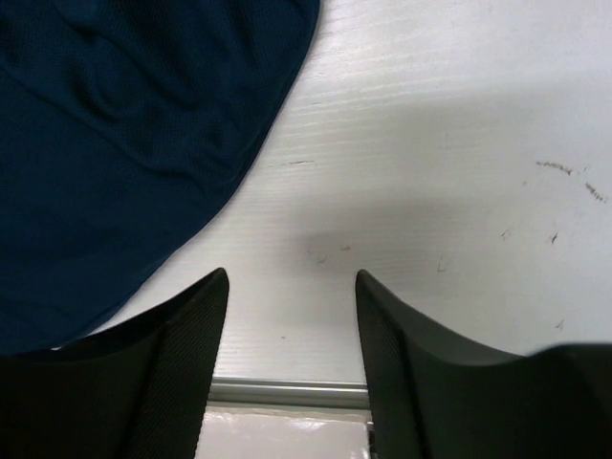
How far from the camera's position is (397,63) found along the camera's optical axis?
0.153m

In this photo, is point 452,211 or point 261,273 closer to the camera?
point 452,211

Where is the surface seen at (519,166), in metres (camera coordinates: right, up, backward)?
(0.094, 0.030, -0.164)

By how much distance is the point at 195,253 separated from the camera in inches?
8.75

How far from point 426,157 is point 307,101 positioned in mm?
60

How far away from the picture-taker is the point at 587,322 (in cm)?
19.7

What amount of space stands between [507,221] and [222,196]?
0.140 metres

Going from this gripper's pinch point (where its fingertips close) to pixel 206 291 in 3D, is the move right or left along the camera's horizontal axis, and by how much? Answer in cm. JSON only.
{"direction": "left", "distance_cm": 2.5}

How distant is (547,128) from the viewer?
155mm

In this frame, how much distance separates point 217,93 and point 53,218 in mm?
137

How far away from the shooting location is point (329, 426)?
0.279 meters

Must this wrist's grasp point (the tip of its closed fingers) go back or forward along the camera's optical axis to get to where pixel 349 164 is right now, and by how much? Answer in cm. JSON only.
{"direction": "forward", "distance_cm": 2.9}

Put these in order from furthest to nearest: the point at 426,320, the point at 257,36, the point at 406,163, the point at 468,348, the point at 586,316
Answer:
1. the point at 586,316
2. the point at 406,163
3. the point at 257,36
4. the point at 426,320
5. the point at 468,348

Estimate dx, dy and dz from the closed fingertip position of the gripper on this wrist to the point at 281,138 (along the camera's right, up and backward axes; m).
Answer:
(-0.005, 0.063, -0.028)

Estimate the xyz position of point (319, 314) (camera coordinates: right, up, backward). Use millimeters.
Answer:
(8, -48, -228)

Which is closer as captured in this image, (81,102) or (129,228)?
(81,102)

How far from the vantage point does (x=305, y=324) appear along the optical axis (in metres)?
0.235

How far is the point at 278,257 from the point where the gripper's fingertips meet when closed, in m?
0.064

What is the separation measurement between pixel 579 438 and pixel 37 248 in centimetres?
28.2

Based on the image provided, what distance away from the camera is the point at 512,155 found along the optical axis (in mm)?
163

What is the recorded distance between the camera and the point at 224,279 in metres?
0.144

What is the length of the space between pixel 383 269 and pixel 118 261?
0.520ft

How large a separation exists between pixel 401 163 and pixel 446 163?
0.020m

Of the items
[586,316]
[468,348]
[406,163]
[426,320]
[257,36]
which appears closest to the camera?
[468,348]

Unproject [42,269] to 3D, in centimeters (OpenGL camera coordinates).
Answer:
(-17.4, -2.2, -24.4)

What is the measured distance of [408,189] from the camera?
0.179 m

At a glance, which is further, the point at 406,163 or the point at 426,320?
the point at 406,163
